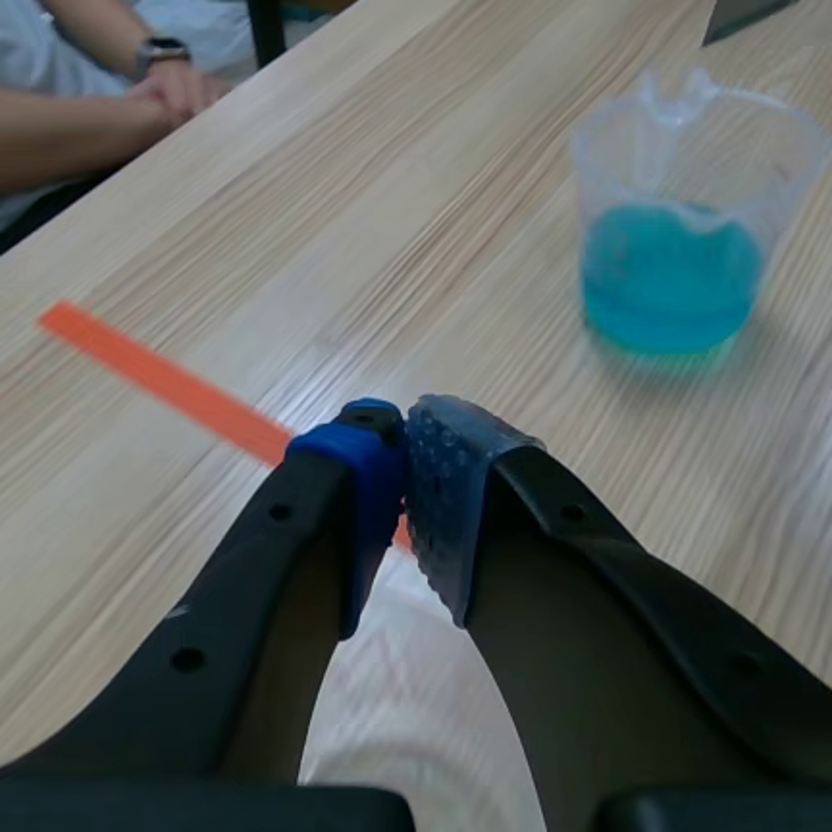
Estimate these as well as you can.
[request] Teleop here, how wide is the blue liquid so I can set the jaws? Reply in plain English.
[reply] Somewhere near 7.3 centimetres.
